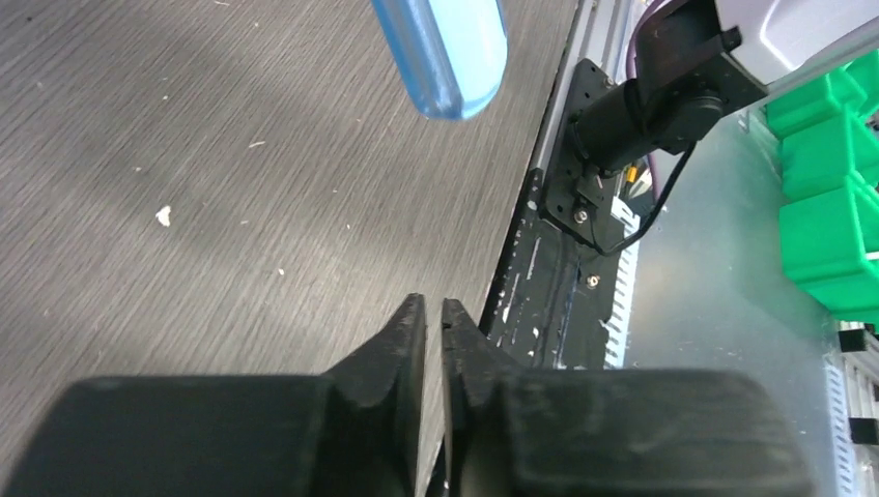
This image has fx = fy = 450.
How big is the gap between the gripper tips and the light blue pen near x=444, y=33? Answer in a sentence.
The distance from the fingertips to the light blue pen near x=444, y=33 is 9 cm.
